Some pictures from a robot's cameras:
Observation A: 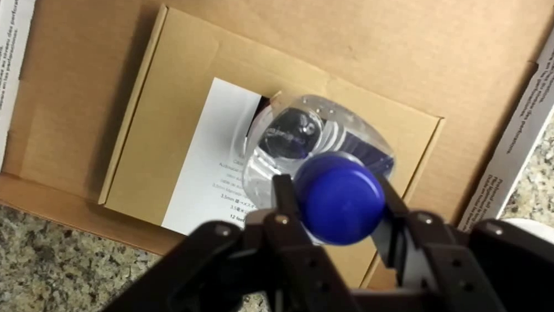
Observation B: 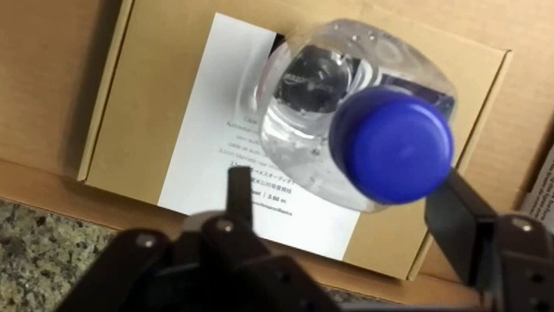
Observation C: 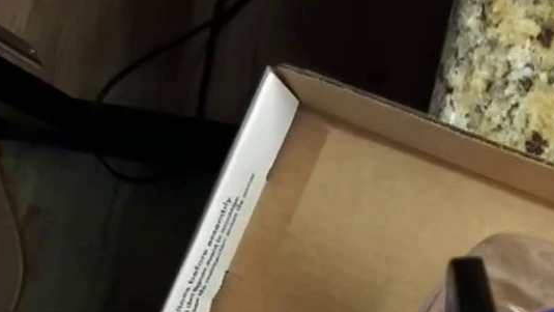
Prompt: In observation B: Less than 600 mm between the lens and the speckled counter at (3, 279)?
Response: yes

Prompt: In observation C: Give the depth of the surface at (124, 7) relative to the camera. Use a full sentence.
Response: The distance from the camera to the surface at (124, 7) is 1357 mm.

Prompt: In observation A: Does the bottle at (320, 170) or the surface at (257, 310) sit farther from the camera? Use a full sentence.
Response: Between the bottle at (320, 170) and the surface at (257, 310), the one lying at greater depth is the surface at (257, 310).

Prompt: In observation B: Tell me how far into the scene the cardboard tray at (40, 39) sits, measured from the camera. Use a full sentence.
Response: In camera coordinates, the cardboard tray at (40, 39) has a depth of 315 mm.

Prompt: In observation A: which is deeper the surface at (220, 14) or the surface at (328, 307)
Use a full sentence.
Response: Given the surface at (220, 14) and the surface at (328, 307), the farther one from the lens is the surface at (220, 14).

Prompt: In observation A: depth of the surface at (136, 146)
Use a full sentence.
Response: From the lens, the surface at (136, 146) is about 310 mm away.

